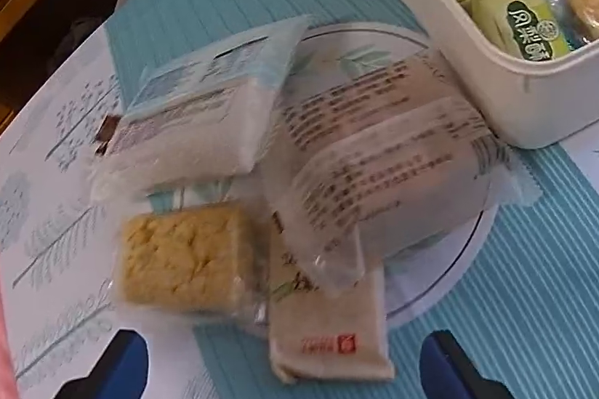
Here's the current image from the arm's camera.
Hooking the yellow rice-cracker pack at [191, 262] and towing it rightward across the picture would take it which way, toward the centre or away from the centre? Toward the centre
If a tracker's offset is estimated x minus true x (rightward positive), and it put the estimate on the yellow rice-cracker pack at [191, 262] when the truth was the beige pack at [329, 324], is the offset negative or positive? Negative
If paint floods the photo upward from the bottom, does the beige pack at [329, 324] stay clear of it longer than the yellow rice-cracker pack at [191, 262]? No
